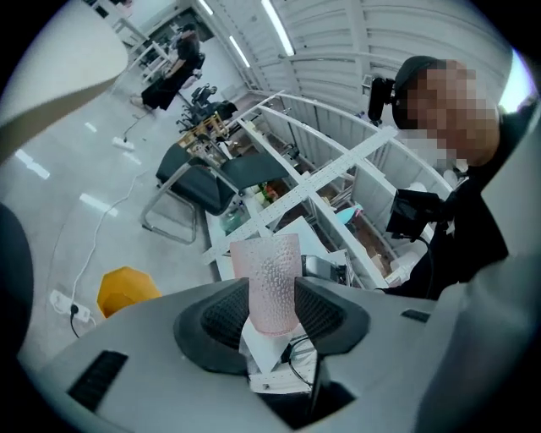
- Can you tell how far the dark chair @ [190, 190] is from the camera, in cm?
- Its depth is about 65.0 cm.
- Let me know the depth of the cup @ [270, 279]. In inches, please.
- Estimated at 4.5 in.
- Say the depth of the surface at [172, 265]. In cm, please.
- Maybe 69.2 cm.
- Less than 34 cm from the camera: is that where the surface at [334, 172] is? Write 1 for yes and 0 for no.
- 0
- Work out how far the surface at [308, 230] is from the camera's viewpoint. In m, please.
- The depth is 0.803 m.
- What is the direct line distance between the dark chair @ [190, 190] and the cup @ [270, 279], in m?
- Around 0.736 m.
